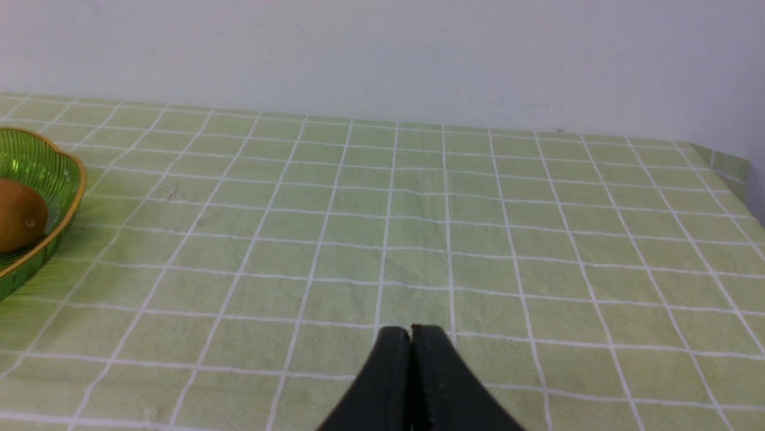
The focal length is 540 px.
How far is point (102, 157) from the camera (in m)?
0.49
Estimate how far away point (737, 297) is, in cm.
36.8
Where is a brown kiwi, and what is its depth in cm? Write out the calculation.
Pixel: (22, 202)
Opposite edges: (24, 184), (24, 247)
Span in pixels = 247 - 184 = 63 px
Actual span ~ 4.4 cm
Distance from the camera = focal length * actual span / span in pixels = 540 * 4.4 / 63 = 37.7 cm
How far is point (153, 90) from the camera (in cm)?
55.4
